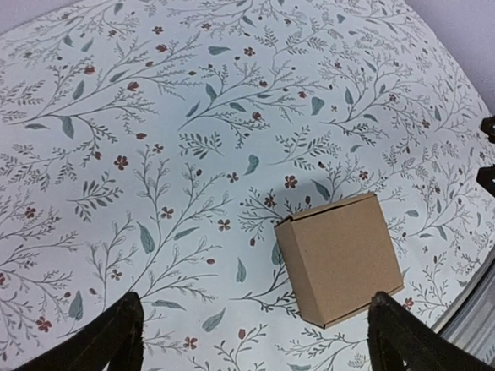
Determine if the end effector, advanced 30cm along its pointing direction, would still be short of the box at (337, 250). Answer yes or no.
no
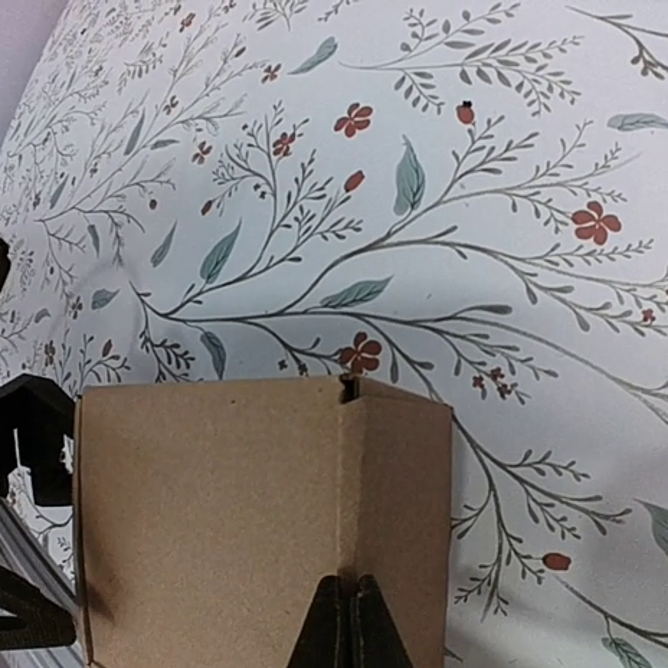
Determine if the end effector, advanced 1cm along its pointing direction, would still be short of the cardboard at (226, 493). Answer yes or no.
yes
